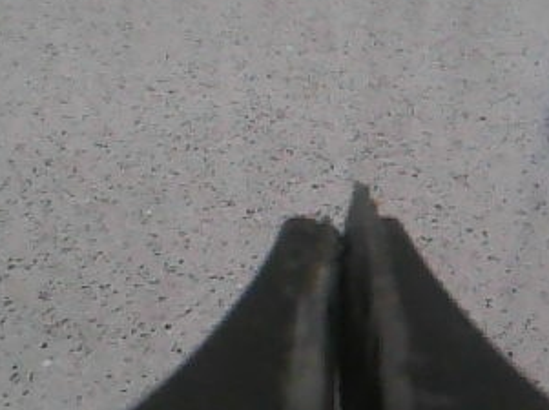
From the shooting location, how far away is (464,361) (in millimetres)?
85

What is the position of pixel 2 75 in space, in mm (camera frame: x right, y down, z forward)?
(-136, -66, 458)

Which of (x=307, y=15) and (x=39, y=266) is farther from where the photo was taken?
(x=307, y=15)

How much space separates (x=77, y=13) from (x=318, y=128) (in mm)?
177

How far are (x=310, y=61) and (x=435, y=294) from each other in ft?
1.239

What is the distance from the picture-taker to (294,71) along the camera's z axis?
457 mm

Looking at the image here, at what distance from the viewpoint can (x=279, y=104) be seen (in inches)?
17.12

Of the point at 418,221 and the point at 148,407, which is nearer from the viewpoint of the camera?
the point at 148,407

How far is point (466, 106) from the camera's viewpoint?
0.432 m

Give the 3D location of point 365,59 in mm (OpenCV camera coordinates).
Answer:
(48, -77, 468)

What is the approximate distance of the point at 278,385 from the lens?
8.0cm

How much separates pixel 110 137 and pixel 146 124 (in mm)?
18

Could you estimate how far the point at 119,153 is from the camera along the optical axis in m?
0.406

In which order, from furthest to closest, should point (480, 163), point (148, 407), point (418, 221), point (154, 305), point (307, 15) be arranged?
point (307, 15) → point (480, 163) → point (418, 221) → point (154, 305) → point (148, 407)

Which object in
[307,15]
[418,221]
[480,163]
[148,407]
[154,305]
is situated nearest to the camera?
[148,407]

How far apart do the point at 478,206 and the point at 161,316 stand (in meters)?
0.137

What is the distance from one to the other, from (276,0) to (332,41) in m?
0.059

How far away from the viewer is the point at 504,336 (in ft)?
1.051

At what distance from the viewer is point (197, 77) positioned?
1.493 feet

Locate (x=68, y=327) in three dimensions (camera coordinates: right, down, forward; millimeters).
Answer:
(-71, 41, 329)

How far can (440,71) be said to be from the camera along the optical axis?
1.495 feet

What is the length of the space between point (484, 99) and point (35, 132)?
0.214 metres
